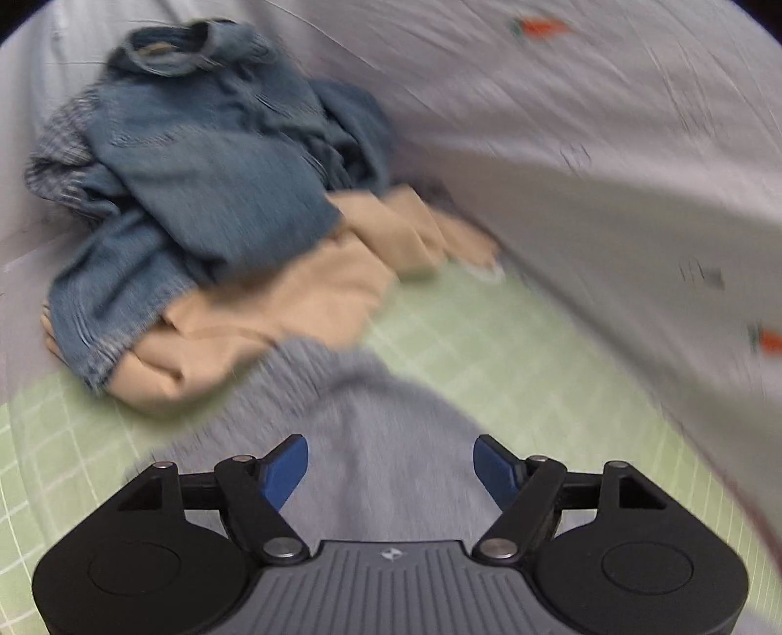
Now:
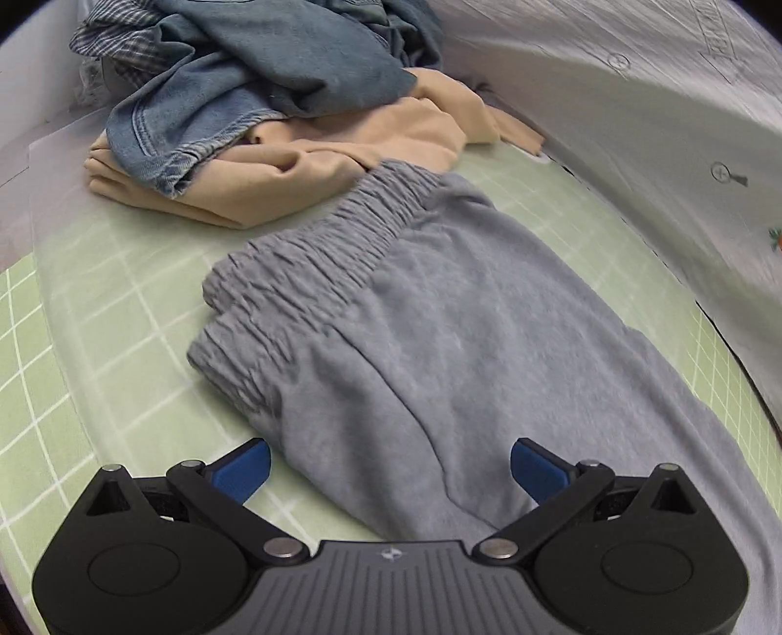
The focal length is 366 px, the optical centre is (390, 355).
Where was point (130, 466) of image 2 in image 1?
hidden
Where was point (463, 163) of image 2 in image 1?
[394, 305]
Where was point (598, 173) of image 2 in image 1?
[557, 283]
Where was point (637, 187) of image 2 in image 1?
[598, 296]
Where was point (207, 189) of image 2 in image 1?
[122, 389]
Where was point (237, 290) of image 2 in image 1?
hidden
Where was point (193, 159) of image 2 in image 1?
[107, 360]
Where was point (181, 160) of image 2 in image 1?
[99, 360]
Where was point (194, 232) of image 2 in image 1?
[124, 413]
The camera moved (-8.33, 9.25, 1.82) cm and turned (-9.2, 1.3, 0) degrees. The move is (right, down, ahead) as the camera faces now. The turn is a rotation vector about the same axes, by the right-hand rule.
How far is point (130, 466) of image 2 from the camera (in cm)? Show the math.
Match in image 1: hidden, so can't triangulate
Depth ≈ 13.7 cm
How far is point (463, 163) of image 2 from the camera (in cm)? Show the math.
Match in image 1: (394, 305)
Lens distortion: too large to triangulate
Depth ≈ 34.5 cm
